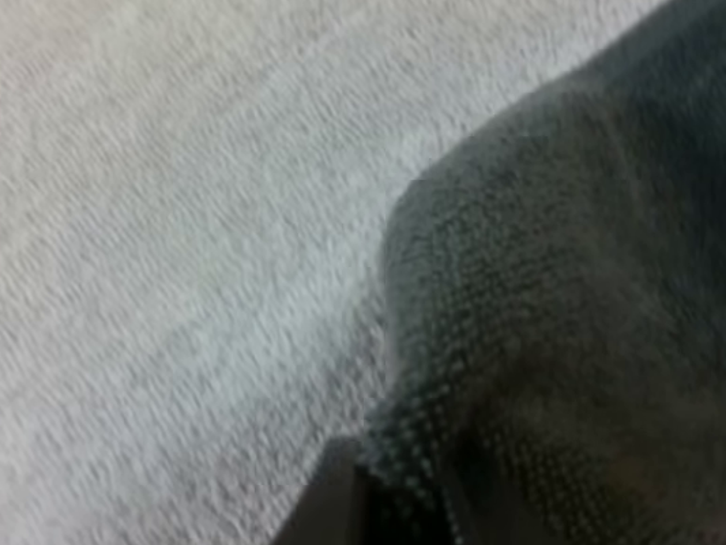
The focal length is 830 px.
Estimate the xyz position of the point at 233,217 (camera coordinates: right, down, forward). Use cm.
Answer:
(-3.1, -1.3, 20.2)

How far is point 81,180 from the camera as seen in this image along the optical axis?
215 mm

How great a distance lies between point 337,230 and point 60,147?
0.081 m

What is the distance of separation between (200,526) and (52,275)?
2.95 inches

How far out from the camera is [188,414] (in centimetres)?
18.2

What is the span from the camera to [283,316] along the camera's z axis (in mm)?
188

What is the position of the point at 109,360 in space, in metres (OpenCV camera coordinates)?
(-0.059, 0.020, 0.191)

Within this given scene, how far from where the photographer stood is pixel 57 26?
0.239 metres

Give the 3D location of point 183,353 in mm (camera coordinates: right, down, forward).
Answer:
(-41, 18, 189)

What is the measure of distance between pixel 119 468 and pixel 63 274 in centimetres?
5.2

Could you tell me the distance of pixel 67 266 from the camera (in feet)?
0.671

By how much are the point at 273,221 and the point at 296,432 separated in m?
0.053

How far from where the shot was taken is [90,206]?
0.211 m

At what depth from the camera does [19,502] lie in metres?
0.181

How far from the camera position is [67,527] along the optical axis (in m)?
0.176

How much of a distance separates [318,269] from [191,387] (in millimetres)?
39

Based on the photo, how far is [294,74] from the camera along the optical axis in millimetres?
216

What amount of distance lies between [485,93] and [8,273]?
0.125 meters
